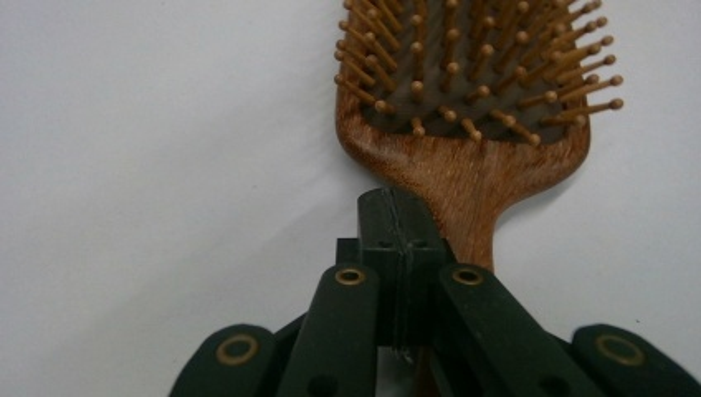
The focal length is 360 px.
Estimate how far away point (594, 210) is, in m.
0.12
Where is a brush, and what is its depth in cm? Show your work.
Pixel: (468, 78)
Endpoints: (338, 134), (589, 134)
Span in pixels = 589 - 338 = 251 px
Real span ≈ 6.8 cm
Distance = focal length · real span / span in pixels = 360 · 6.8 / 251 = 9.8 cm
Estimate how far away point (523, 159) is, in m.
0.10
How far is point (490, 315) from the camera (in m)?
0.06
